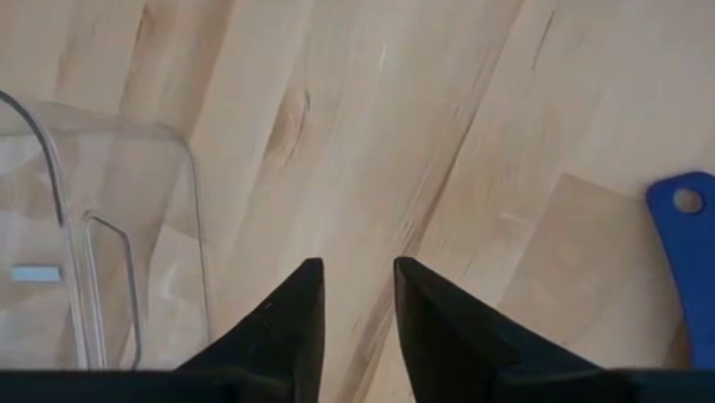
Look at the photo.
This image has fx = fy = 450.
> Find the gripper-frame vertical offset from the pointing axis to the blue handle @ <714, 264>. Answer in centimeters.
down 3.5 cm
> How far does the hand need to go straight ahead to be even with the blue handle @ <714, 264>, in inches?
2.6 in
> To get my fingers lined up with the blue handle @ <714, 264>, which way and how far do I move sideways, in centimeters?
right 15.2 cm
